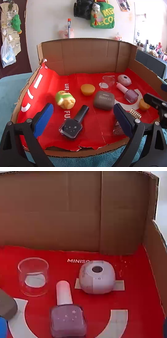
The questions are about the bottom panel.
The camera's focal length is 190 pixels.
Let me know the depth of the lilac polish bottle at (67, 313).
Approx. 7.1 inches.
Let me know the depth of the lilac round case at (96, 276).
Approx. 8.9 inches.
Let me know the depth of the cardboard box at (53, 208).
Approx. 11.0 inches.
